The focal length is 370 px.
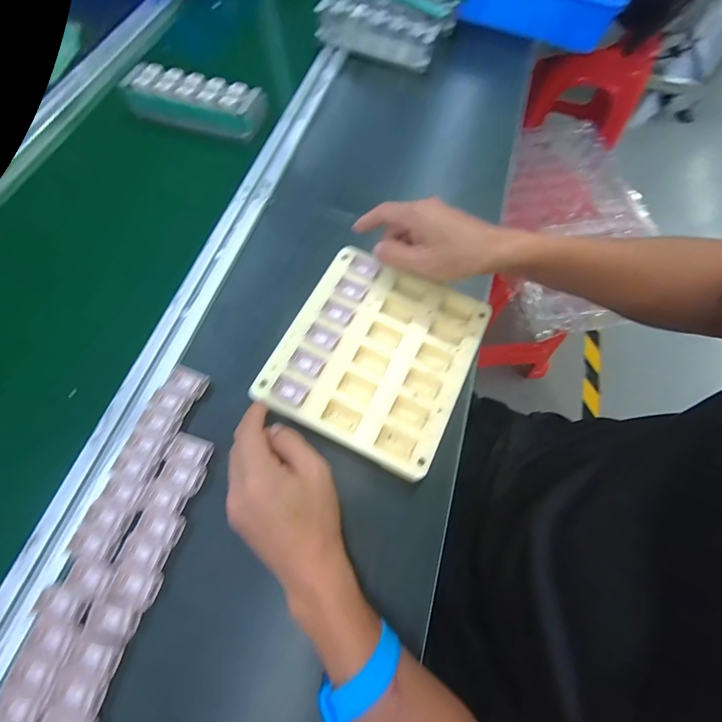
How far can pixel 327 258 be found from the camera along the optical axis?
44.4cm

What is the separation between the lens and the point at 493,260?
1.131 feet

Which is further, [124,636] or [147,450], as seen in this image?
[147,450]

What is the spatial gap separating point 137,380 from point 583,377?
1228mm

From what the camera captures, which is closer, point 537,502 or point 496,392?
point 537,502

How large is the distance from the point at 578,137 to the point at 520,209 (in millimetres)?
295

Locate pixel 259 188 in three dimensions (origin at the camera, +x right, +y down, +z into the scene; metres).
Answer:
(-0.132, -0.224, 0.487)

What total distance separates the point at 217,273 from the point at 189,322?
0.07 meters

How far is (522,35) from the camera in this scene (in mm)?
660

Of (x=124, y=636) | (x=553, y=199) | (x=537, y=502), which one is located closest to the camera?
(x=124, y=636)

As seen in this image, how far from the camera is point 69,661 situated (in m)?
0.27

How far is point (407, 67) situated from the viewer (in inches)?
24.05

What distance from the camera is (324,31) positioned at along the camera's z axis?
609 millimetres

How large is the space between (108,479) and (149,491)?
3.7cm

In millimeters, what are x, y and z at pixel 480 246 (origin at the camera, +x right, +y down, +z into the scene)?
(110, -105, 345)

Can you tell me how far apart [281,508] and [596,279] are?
0.34m

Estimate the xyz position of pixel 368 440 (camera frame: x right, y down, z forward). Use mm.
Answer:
(7, 72, 337)

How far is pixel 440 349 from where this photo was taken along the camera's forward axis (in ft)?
1.25

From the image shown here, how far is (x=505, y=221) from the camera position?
0.82 metres

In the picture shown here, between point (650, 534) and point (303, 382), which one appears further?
point (303, 382)

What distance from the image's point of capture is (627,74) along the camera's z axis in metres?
1.19

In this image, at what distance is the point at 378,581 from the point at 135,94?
69.2 centimetres

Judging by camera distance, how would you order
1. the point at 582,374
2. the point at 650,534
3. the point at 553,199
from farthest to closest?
1. the point at 582,374
2. the point at 553,199
3. the point at 650,534
